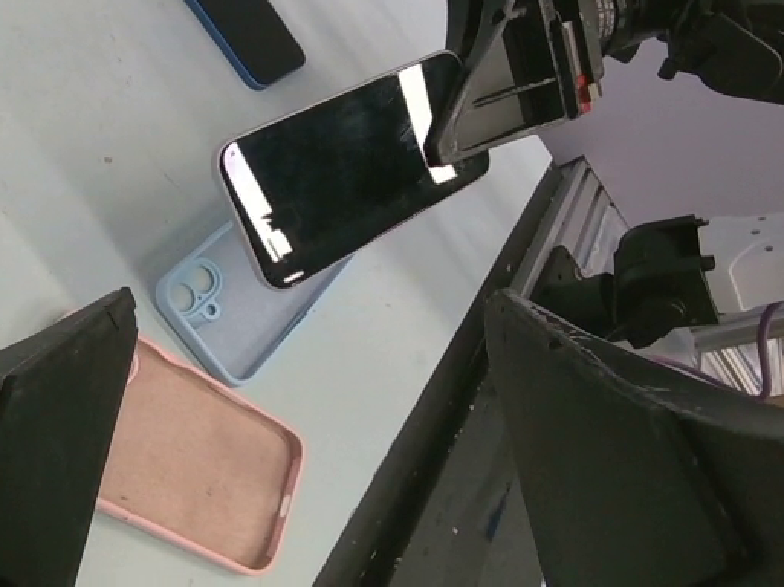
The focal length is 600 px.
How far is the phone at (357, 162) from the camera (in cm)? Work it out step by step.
Physical span: about 6.8 cm
Edge pixels: (330, 99), (386, 230)
Apparent span = sqrt((386 - 330)^2 + (230 - 99)^2) = 142 px
Depth = focal length * physical span / apparent span = 600 * 6.8 / 142 = 28.7 cm
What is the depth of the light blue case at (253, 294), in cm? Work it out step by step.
Physical span: about 7.7 cm
Edge pixels: (200, 246), (292, 329)
Apparent span = sqrt((292 - 200)^2 + (329 - 246)^2) = 124 px
Depth = focal length * physical span / apparent span = 600 * 7.7 / 124 = 37.3 cm
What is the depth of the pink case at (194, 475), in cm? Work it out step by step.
Physical span: about 7.6 cm
Edge pixels: (167, 539), (232, 392)
Apparent span = sqrt((232 - 167)^2 + (539 - 392)^2) = 161 px
Depth = focal length * physical span / apparent span = 600 * 7.6 / 161 = 28.3 cm
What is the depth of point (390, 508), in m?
0.371
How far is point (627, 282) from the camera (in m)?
0.480
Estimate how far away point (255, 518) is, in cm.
30.5
